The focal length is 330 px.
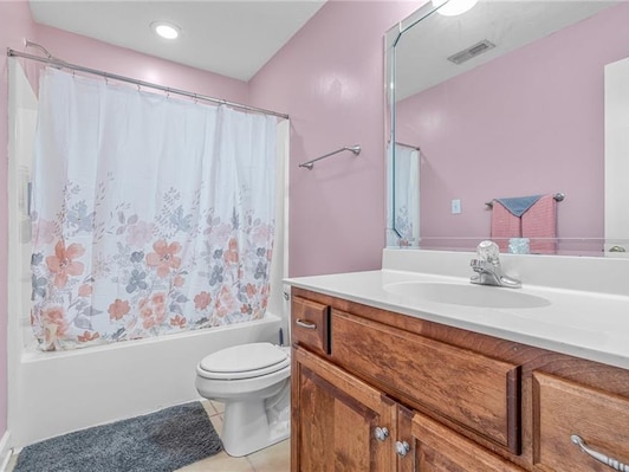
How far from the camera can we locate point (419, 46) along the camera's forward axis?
138 centimetres

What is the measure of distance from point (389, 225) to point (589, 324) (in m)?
0.94

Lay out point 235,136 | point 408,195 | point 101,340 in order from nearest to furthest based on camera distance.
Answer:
point 408,195 → point 101,340 → point 235,136

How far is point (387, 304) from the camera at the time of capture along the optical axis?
761 mm

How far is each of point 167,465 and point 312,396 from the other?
882 mm

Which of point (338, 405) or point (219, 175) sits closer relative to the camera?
point (338, 405)

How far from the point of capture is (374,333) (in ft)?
2.65

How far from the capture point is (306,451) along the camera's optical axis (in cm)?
106

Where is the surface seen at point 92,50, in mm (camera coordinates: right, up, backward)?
(-1515, 1269, -2229)

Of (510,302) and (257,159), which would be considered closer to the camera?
(510,302)

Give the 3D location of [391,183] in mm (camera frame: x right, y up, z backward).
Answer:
(352, 236, -1479)

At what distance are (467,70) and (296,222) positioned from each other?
4.34 feet

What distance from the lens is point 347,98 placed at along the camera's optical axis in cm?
174

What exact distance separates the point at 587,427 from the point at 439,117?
3.81 ft

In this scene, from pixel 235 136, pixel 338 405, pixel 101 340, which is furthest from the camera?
pixel 235 136

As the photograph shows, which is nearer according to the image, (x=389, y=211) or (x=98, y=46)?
(x=389, y=211)

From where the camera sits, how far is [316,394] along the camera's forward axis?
40.0 inches

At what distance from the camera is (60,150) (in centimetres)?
161

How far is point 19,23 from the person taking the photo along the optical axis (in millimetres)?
1694

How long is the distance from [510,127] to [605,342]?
33.9 inches

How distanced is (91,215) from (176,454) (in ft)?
4.01

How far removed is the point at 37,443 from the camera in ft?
5.08

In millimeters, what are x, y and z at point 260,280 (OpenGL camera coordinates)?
(-360, -301, -2184)
